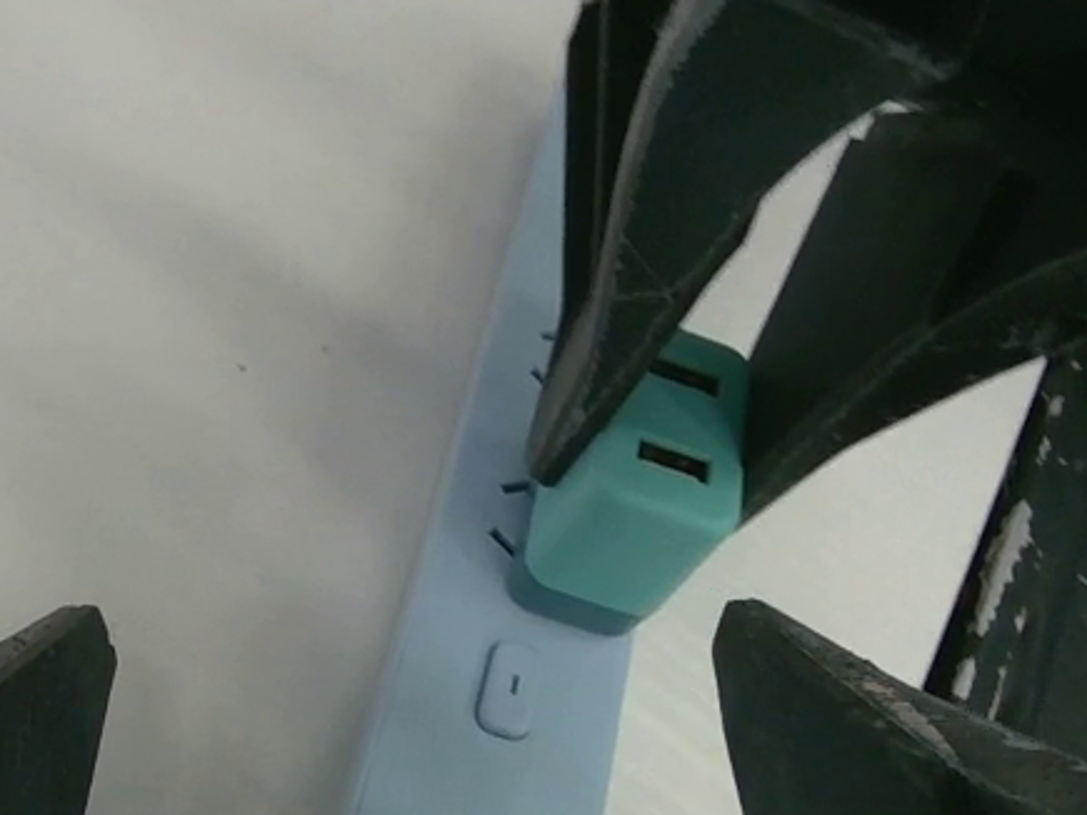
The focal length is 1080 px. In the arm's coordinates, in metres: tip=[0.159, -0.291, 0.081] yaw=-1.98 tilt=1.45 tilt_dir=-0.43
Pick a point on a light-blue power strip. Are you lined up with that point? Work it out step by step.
Light-blue power strip: pixel (478, 788)
Going straight down, the gripper lands at: (362, 737)
Error right in the picture ≈ 0.020 m
Error up in the picture ≈ -0.008 m
Picture right, in the arm's axes = (cos(yaw), sin(yaw)) = (cos(-1.98), sin(-1.98)) = (-0.398, -0.917)
Picture up, in the arm's axes = (-sin(yaw), cos(yaw)) = (0.917, -0.398)
Move = error right * picture right + error up * picture up = 0.020 * (-0.398, -0.917) + (-0.008) * (0.917, -0.398) = (-0.015, -0.015) m
New position = tip + move = (0.159, -0.291) + (-0.015, -0.015) = (0.144, -0.306) m
Distance to move = sqrt((-0.015)^2 + (-0.015)^2) = 0.021 m
Lined up (within 0.02 m)? 0.021 >= 0.02, so no
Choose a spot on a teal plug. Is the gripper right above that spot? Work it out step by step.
Teal plug: pixel (625, 523)
Going straight down, the gripper lands at: (362, 737)
Error right in the picture ≈ 0.036 m
Error up in the picture ≈ 0.024 m
Picture right, in the arm's axes = (cos(yaw), sin(yaw)) = (cos(-1.98), sin(-1.98)) = (-0.398, -0.917)
Picture up, in the arm's axes = (-sin(yaw), cos(yaw)) = (0.917, -0.398)
Move = error right * picture right + error up * picture up = 0.036 * (-0.398, -0.917) + 0.024 * (0.917, -0.398) = (0.008, -0.043) m
New position = tip + move = (0.159, -0.291) + (0.008, -0.043) = (0.167, -0.334) m
Distance to move = sqrt(0.008^2 + (-0.043)^2) = 0.044 m
Lined up (within 0.02 m)? 0.044 >= 0.02, so no
